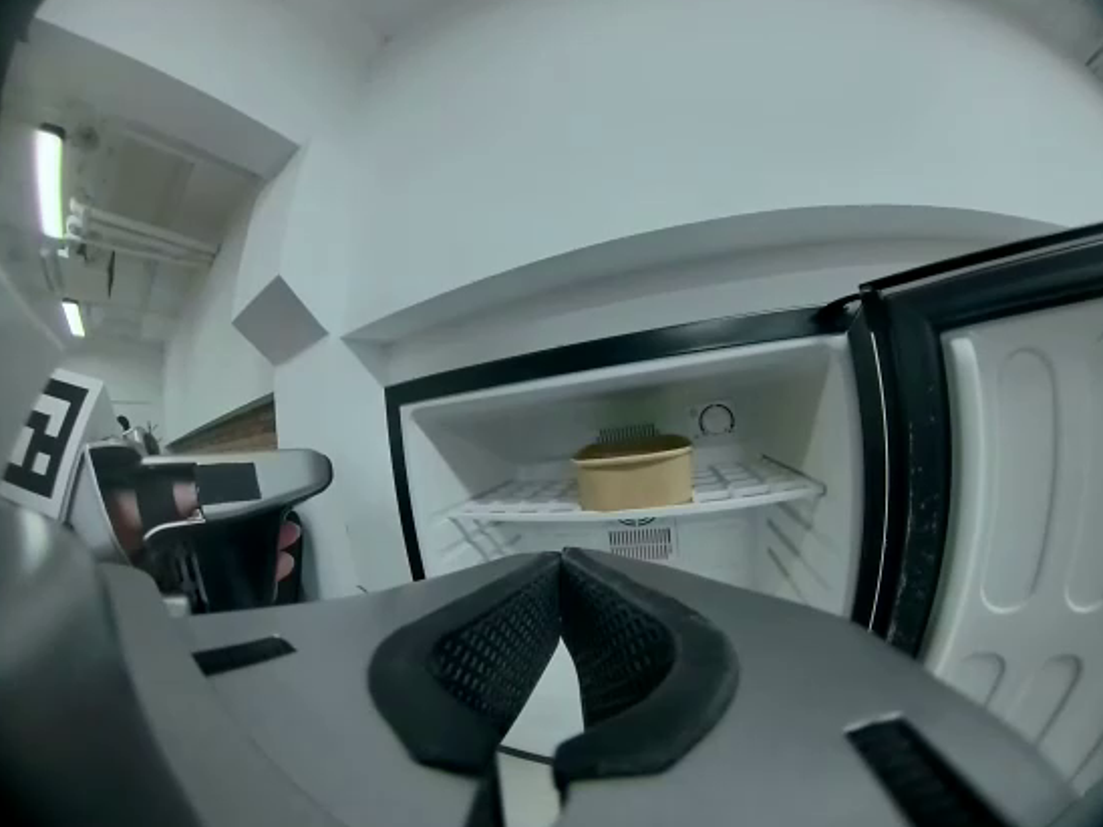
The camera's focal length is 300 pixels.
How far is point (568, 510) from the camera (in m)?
0.272
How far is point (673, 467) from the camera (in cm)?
23.9
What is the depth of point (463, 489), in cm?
33.3
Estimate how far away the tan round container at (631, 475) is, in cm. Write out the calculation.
Physical span: about 9.6 cm
Opposite edges: (578, 479), (690, 467)
Span in pixels = sqrt((690 - 578)^2 + (479 - 467)^2) = 113 px
Depth = focal length * physical span / span in pixels = 300 * 9.6 / 113 = 25.5 cm
